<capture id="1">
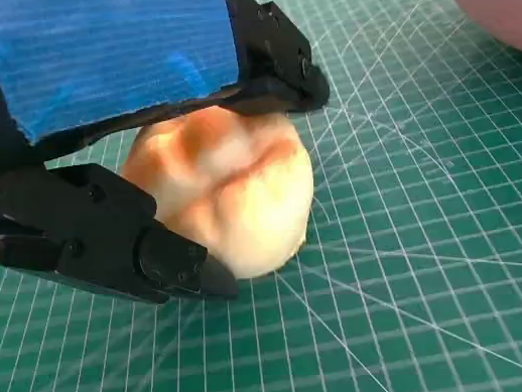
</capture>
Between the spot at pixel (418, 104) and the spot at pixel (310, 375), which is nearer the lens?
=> The spot at pixel (310, 375).
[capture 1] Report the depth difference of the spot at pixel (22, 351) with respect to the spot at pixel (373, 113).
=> -49 millimetres.
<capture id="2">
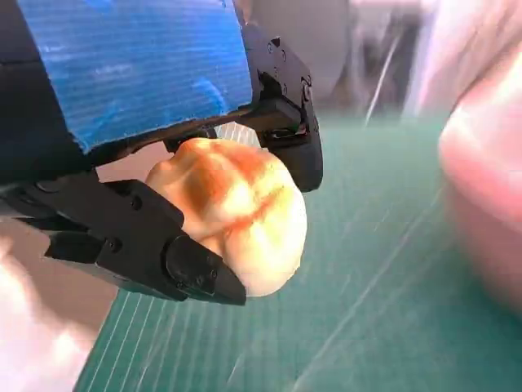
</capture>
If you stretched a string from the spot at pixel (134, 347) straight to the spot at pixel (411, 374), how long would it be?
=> 161 millimetres.
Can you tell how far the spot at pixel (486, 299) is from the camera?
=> 201 millimetres.
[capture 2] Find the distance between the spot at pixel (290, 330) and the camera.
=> 196 millimetres.
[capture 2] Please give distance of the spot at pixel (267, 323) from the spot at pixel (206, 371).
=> 45 millimetres.
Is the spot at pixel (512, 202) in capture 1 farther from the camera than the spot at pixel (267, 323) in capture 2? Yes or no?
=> No.
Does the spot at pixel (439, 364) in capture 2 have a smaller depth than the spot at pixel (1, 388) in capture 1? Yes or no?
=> No.
